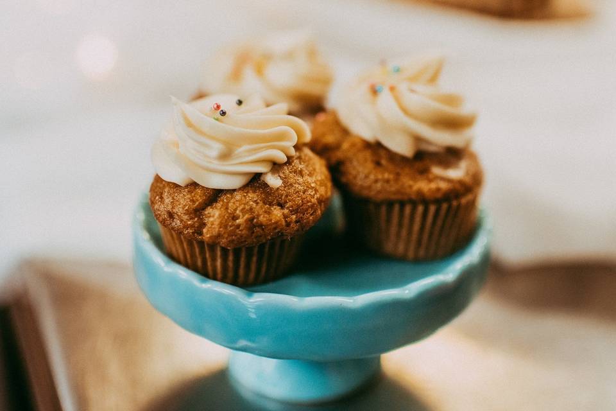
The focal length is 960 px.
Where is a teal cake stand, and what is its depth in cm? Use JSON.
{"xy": [312, 310], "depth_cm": 32.0}
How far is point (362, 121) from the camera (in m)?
0.37
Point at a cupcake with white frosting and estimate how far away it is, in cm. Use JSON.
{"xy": [404, 160], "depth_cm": 36.7}
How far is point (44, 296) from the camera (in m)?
0.44
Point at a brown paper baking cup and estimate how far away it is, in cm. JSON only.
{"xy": [233, 259], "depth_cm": 33.7}
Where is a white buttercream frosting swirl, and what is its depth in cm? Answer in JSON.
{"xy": [226, 140], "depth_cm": 33.0}
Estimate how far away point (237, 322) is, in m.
0.33
